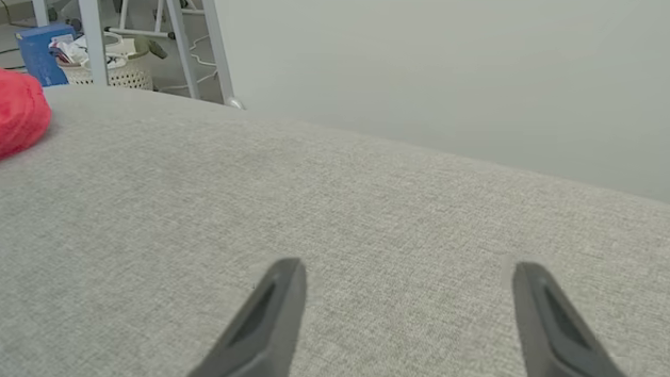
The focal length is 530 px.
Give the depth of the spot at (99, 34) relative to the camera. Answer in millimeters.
about 1205 mm
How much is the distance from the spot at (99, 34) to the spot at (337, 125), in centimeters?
about 75.4 cm
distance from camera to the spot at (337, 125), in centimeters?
about 70.4 cm
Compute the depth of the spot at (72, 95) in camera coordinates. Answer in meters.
about 0.514 m
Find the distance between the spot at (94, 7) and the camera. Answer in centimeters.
about 117.5 cm
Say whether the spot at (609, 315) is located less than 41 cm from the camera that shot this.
yes
